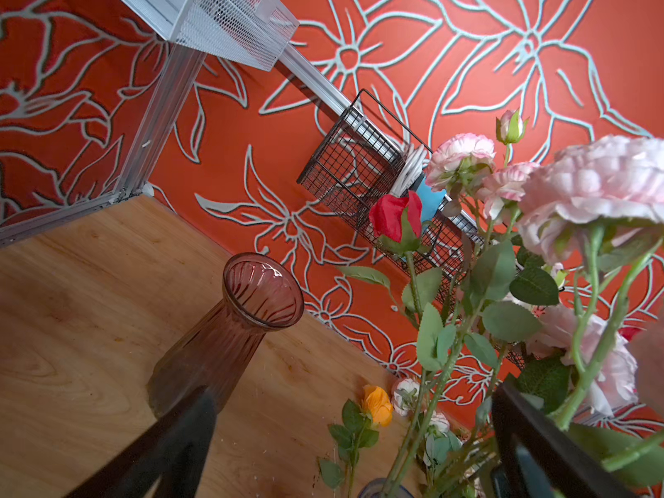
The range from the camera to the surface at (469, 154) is 284 mm.
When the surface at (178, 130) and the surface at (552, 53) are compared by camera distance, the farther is the surface at (178, 130).
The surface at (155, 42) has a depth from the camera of 455 mm.
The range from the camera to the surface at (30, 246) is 411 mm.
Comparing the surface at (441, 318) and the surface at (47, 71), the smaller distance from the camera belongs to the surface at (441, 318).
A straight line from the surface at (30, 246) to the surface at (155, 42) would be 333 mm long.
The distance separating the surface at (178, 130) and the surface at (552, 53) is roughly 701 mm.
